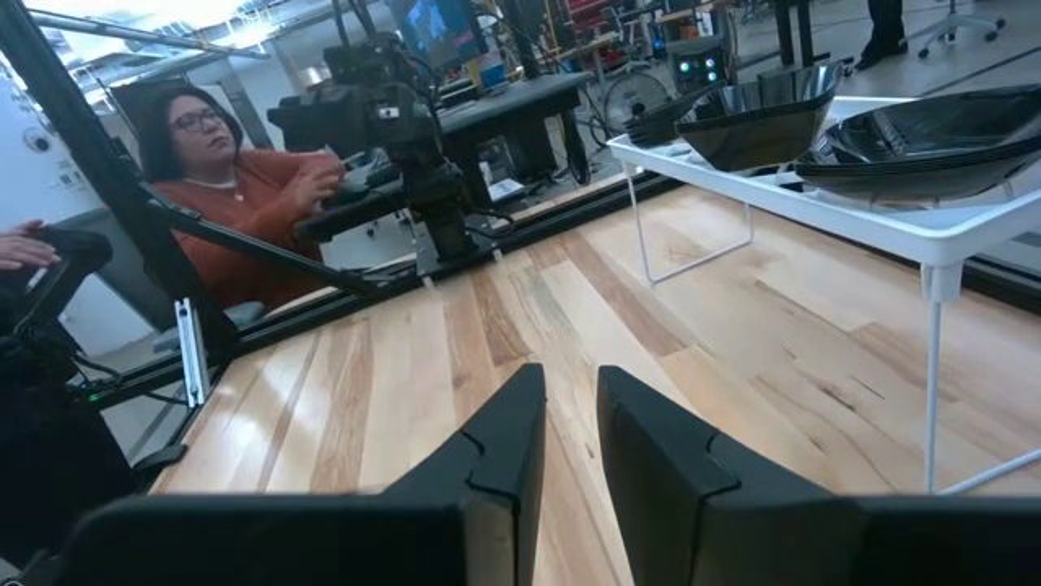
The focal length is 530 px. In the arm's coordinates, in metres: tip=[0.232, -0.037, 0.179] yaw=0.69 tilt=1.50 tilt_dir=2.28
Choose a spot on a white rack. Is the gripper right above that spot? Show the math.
White rack: at (937, 235)
Where the gripper would land: below the image
Error right in the image ≈ 0.141 m
Error up in the image ≈ 0.098 m
Image right, in the arm's axes = (cos(yaw), sin(yaw)) = (cos(0.69), sin(0.69)) = (0.771, 0.637)
Image up, in the arm's axes = (-sin(yaw), cos(yaw)) = (-0.637, 0.771)
Move = error right · image right + error up · image up = 0.141 · (0.771, 0.637) + 0.098 · (-0.637, 0.771) = (0.046, 0.165) m
Target = tip + move = (0.232, -0.037) + (0.046, 0.165) = (0.278, 0.128) m
Distance to move = √(0.046² + 0.165²) = 0.171 m
Lined up (within 0.02 m)? 0.171 ≥ 0.02, so no
